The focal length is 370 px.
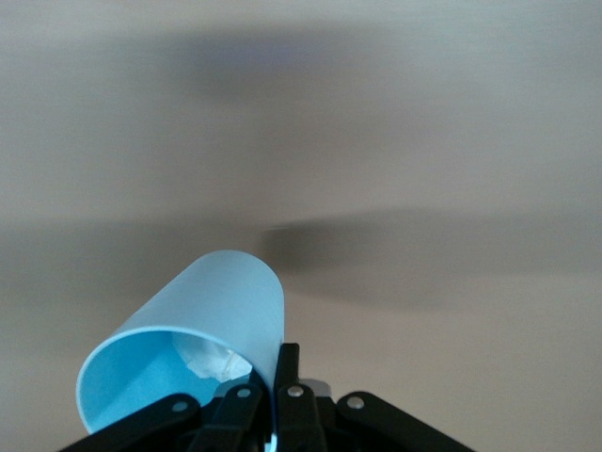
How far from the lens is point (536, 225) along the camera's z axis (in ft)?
0.68

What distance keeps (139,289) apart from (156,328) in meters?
0.16

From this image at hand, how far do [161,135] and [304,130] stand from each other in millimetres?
83

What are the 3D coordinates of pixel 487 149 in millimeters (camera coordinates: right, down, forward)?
(97, -41, 191)

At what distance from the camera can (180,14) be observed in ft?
0.58

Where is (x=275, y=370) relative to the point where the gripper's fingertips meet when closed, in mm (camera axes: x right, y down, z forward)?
(0, -7, -29)

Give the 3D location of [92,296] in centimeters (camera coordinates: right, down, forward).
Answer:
(-16.2, 5.3, 27.8)

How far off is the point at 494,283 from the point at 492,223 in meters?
0.04

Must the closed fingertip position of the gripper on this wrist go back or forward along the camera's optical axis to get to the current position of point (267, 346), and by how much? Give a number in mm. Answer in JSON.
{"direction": "back", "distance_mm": 24}

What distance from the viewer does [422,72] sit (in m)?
0.18

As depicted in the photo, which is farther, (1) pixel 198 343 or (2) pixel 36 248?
(2) pixel 36 248

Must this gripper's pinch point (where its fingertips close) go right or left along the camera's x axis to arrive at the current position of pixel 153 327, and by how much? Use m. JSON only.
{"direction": "left", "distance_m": 0.040}

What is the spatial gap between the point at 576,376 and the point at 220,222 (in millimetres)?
272

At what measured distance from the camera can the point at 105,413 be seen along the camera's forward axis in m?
0.14

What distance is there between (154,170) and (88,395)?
5.07 inches

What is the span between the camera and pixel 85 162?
0.22 meters

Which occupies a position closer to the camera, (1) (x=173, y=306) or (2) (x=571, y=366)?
(1) (x=173, y=306)

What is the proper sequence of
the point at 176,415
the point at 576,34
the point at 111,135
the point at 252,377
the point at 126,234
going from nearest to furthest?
the point at 176,415 < the point at 252,377 < the point at 576,34 < the point at 111,135 < the point at 126,234

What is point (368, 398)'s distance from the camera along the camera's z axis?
4.32 inches

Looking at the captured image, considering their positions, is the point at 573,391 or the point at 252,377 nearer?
the point at 252,377

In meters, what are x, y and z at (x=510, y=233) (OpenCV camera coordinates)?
(0.121, 0.003, 0.212)

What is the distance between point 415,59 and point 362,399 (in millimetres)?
153

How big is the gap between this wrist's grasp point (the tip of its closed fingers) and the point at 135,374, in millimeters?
66

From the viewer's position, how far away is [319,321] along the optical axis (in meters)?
0.26

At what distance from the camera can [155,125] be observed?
0.21 m

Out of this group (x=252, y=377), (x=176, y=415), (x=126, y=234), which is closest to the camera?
(x=176, y=415)

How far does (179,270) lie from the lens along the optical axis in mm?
255
